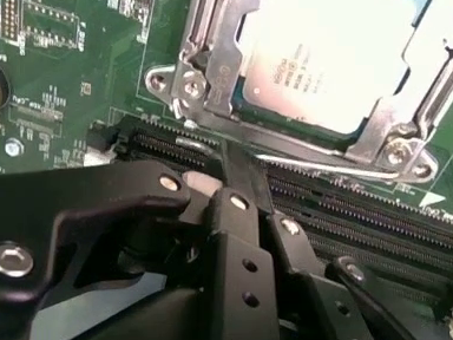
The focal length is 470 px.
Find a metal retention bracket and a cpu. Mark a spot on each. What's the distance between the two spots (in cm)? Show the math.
Metal retention bracket: at (440, 104), depth ≈ 14.2 cm
Cpu: at (328, 38), depth ≈ 13.5 cm
Difference in the image plane ≈ 4.1 cm
Depth difference = 14.2 − 13.5 = 0.7 cm
Distance = √(difference in the image plane² + depth difference²) = √(4.1² + 0.7²) = 4.2 cm
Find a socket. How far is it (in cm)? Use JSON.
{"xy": [182, 79], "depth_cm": 15.3}
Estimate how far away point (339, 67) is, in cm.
13.9
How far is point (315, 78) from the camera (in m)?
0.142
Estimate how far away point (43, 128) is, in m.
0.183
